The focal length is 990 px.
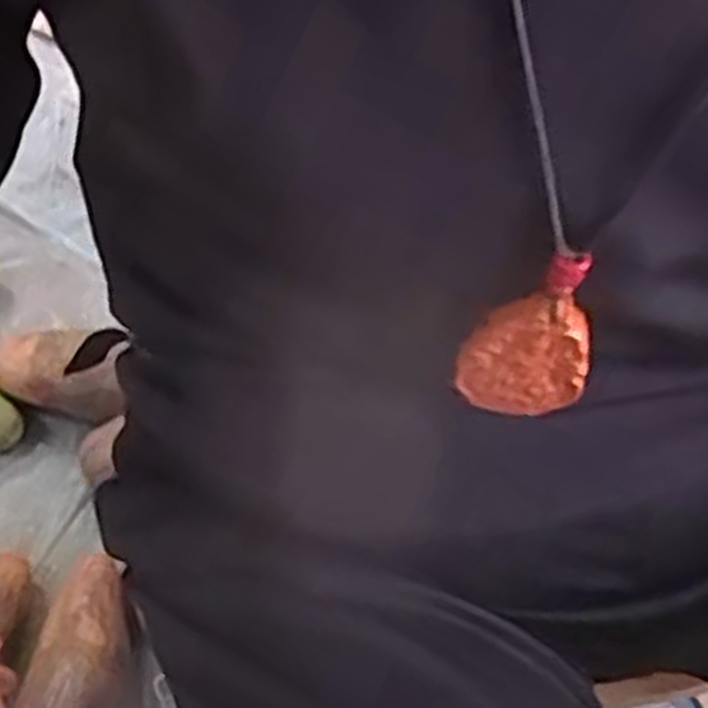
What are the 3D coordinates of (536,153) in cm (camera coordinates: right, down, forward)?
(3.9, -4.3, 23.7)

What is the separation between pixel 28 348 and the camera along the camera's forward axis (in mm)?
800

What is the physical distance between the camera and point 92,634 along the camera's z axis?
64.8 centimetres

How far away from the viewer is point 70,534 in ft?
2.528

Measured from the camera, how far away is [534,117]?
0.231 meters

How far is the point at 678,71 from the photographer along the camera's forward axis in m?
0.226

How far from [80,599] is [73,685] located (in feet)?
0.238

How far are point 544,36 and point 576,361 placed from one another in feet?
0.309

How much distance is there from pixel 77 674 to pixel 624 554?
1.382 feet

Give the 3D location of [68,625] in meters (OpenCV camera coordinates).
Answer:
(-0.200, 0.189, 0.654)

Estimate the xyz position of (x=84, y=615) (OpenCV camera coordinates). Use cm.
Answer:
(-18.9, 18.3, 65.9)

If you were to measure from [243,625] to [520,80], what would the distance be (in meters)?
0.227

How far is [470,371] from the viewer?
292 millimetres

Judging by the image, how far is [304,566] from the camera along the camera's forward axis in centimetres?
35.9

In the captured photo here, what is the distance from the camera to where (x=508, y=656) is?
0.346 meters

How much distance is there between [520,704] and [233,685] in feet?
0.347

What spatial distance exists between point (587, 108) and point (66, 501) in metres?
0.654

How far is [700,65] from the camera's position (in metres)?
0.226
